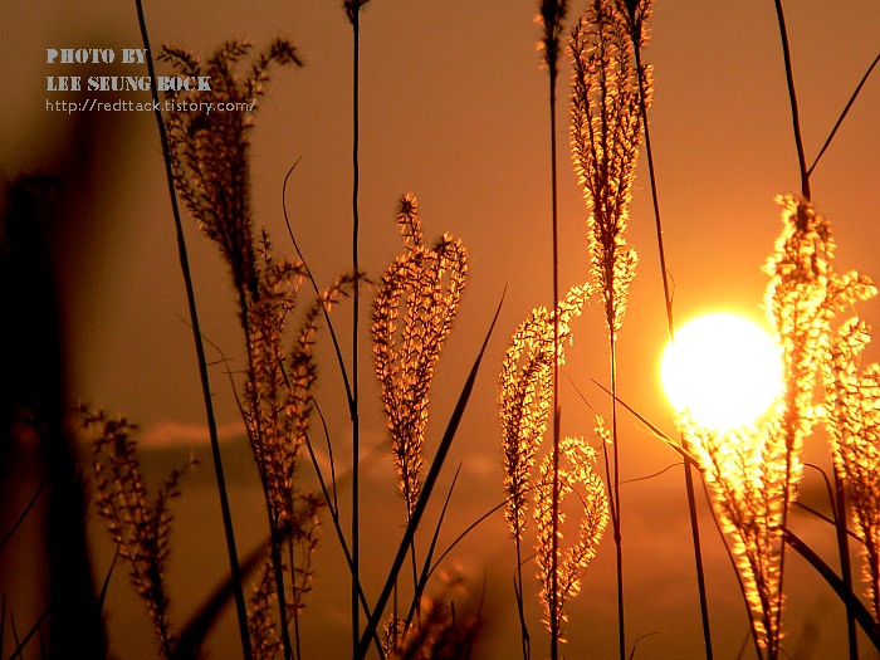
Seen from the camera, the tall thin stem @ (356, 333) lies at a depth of 44.6 in.
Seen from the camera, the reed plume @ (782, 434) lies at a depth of 35.3 in.
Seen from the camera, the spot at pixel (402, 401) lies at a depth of 47.6 in.
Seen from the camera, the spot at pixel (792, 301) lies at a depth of 35.0 in.
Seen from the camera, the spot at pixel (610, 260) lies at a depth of 50.2 in.
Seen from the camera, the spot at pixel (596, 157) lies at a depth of 48.2 in.
